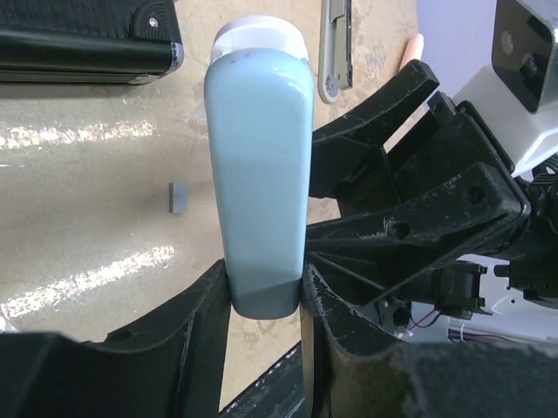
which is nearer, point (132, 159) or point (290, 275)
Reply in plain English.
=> Going with point (290, 275).
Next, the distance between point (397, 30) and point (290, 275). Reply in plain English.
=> 65.2cm
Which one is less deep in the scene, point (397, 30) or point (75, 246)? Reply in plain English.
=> Point (75, 246) is closest.
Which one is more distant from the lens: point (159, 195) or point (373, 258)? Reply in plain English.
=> Looks like point (159, 195).
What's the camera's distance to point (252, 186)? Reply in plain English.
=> Looks like 9.8cm.
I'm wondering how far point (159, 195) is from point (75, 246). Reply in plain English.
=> Around 7.1cm, point to point.
